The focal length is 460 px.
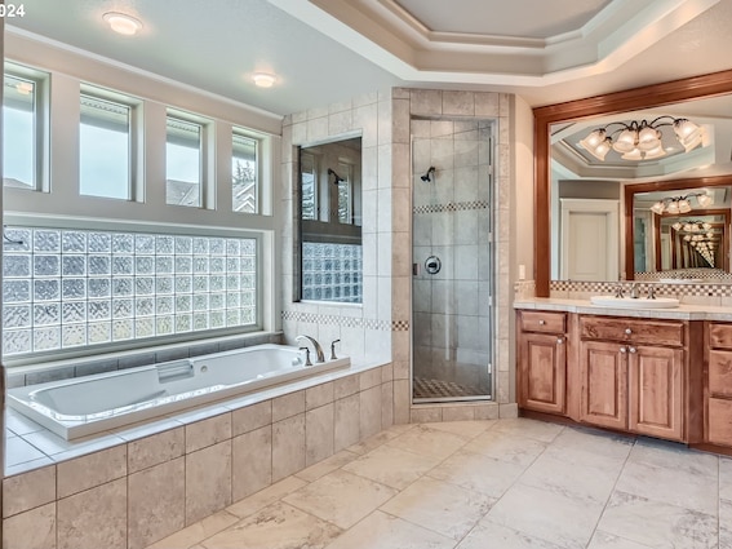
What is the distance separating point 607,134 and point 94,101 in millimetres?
3519

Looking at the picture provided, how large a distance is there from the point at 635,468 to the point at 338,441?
168cm

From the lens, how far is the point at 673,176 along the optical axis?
3156 millimetres

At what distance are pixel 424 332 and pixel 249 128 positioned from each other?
215 centimetres

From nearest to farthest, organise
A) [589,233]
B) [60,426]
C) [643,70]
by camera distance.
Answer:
[60,426] < [643,70] < [589,233]

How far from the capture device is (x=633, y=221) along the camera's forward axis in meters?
3.29

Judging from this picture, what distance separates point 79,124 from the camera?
2770 millimetres

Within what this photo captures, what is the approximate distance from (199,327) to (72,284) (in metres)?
0.92

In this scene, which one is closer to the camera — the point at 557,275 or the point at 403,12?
the point at 403,12

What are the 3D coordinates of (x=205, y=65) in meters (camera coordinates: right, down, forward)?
(-1.01, -1.32, 2.92)

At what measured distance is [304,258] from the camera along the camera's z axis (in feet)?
12.9

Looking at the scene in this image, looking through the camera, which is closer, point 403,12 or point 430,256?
point 403,12

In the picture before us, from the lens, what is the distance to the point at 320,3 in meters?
2.19

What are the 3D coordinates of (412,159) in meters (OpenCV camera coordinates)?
(0.34, -0.83, 3.29)

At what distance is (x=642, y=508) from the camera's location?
2.06 metres

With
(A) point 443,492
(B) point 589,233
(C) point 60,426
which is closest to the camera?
(C) point 60,426

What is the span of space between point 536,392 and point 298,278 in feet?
6.87

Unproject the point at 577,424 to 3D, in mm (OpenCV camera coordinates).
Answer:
(1470, 1039, 3119)

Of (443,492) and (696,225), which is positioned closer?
(443,492)

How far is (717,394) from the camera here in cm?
256

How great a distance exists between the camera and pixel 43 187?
2.65 m

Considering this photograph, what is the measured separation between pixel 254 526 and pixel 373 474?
69cm

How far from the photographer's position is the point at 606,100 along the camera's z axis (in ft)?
10.6
